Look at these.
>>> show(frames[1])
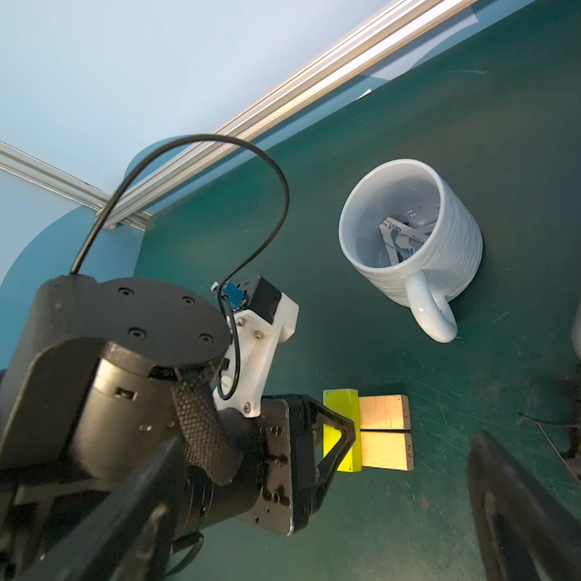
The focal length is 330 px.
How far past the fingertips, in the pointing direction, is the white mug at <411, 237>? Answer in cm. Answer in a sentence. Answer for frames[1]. The along-axis distance from the fingertips to the white mug at <411, 237> works out to 23.1 centimetres.
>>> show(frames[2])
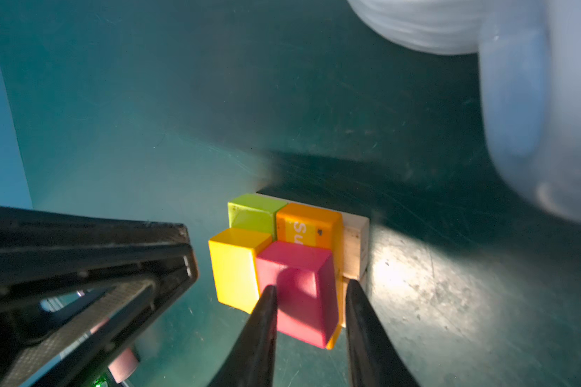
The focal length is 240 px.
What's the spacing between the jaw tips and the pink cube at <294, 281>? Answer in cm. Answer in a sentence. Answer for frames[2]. The distance from the fingertips to the pink cube at <294, 281> is 0.9 centimetres.
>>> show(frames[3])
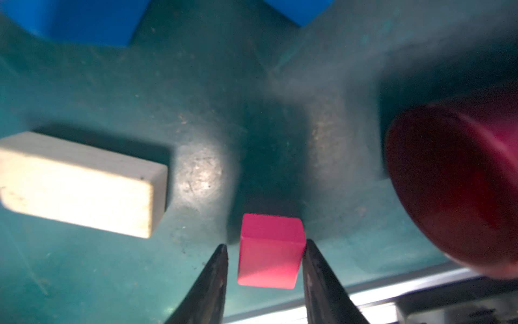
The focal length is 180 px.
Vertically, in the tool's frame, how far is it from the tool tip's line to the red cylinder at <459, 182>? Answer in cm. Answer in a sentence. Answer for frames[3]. In the tool frame, the up-or-down offset from the tool line to the red cylinder at <459, 182> is 5.9 centimetres up.
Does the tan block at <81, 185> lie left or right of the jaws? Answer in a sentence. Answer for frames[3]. With respect to the fingers, the tan block at <81, 185> is located on the left.
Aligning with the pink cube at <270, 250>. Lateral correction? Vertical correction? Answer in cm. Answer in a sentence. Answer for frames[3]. To point right at the pink cube at <270, 250>, I need to shift 0.6 centimetres right and 0.9 centimetres up.
